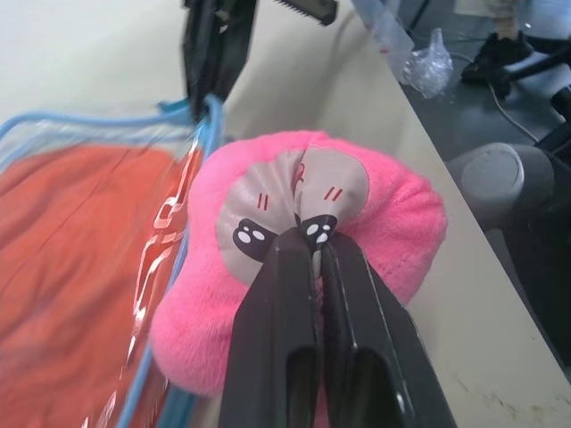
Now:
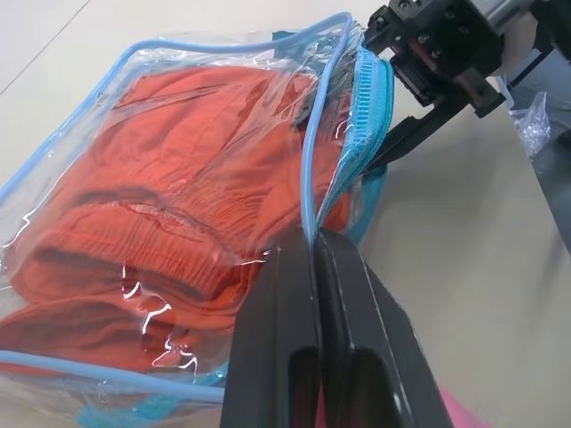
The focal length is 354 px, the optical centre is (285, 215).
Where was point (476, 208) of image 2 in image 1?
hidden
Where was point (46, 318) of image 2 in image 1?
out of view
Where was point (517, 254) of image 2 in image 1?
hidden
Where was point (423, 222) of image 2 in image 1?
hidden
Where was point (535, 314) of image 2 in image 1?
hidden
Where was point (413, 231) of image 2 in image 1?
hidden
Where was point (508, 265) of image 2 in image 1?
hidden
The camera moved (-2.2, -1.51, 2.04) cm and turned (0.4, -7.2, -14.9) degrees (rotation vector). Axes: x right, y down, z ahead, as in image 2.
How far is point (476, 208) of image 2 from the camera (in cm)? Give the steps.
Match in image 1: hidden, so can't triangulate
Depth by eye ≈ 21.4 cm
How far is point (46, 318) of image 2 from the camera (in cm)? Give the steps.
Match in image 1: out of view, so can't triangulate
Depth by eye ≈ 13.8 cm
